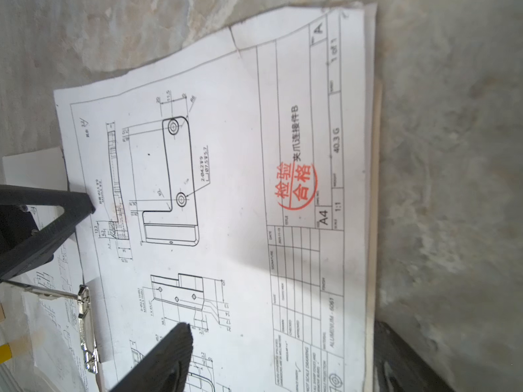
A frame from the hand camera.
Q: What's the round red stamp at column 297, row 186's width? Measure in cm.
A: 2.0 centimeters
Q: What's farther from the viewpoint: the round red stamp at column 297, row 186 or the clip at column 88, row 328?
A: the clip
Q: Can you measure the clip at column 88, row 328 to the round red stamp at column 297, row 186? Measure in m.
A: 0.268 meters
